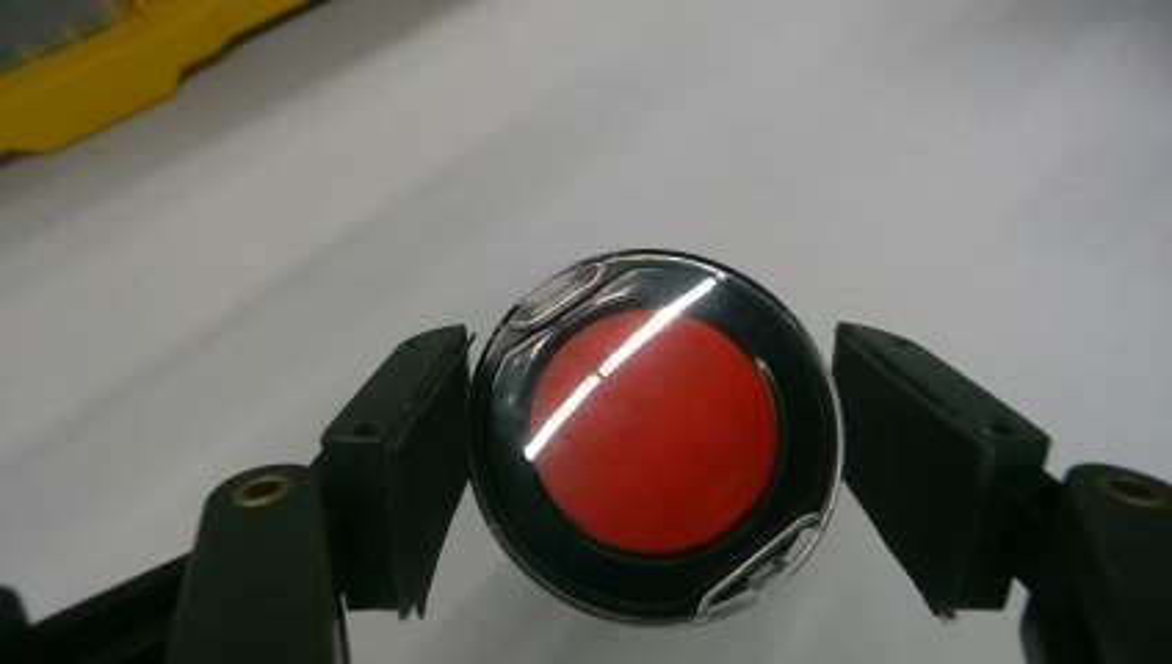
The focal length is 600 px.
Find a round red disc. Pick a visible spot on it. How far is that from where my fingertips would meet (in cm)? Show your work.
Where the fingertips would meet: at (642, 366), depth ≈ 11.2 cm
Round red disc: at (653, 427), depth ≈ 7.9 cm
Forward = object depth - fingertip depth = 7.9 - 11.2 = -3.3 cm
Right of the fingertips ≈ -0.2 cm
Down from the fingertips ≈ 0.6 cm
Distance = sqrt(forward^2 + right^2 + down^2) = sqrt((-3.3)^2 + (-0.2)^2 + 0.6^2) = 3.4 cm
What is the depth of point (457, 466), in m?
0.09
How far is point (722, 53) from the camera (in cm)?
25.2
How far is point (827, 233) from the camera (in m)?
0.21
